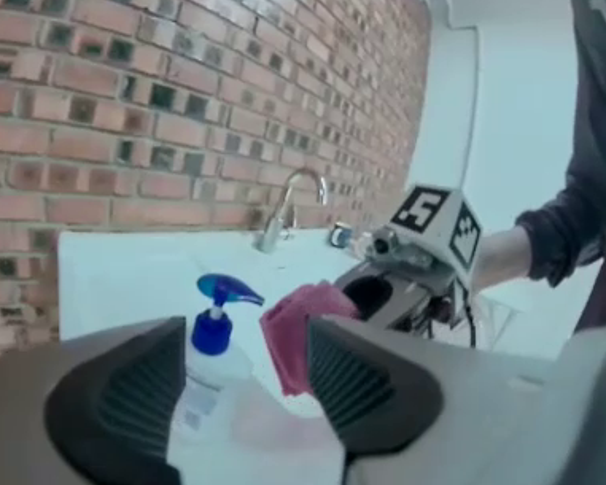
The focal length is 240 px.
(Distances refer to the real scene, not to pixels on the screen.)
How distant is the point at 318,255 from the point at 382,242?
584 mm

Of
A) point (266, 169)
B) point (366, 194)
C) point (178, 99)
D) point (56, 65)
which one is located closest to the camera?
point (56, 65)

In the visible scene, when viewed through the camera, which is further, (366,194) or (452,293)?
(366,194)

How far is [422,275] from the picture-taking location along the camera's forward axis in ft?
0.733

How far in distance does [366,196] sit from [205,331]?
3.950 feet

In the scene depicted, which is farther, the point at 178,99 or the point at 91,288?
the point at 178,99

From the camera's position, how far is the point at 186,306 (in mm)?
374

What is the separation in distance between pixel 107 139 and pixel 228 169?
0.291 metres

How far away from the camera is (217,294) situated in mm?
159

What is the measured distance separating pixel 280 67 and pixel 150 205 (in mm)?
497

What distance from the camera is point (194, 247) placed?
521 mm

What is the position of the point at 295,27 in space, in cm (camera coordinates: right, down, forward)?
(1.2, -59.6, 52.3)

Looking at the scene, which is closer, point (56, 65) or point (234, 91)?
point (56, 65)

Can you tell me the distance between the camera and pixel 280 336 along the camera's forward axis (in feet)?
0.657

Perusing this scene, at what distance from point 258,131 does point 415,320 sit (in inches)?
21.56

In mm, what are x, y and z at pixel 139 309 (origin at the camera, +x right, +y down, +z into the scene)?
(-246, 114, 315)

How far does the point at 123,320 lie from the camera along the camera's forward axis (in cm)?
28.1

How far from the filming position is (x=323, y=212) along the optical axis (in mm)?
975

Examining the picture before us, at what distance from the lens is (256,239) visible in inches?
27.36

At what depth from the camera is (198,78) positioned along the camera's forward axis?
0.393 metres

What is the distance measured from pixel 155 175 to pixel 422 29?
6.327 feet

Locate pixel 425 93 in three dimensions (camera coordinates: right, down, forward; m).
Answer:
(0.946, -1.031, 1.525)

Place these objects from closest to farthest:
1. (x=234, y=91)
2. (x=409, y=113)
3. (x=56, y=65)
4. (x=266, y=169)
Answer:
1. (x=56, y=65)
2. (x=234, y=91)
3. (x=266, y=169)
4. (x=409, y=113)
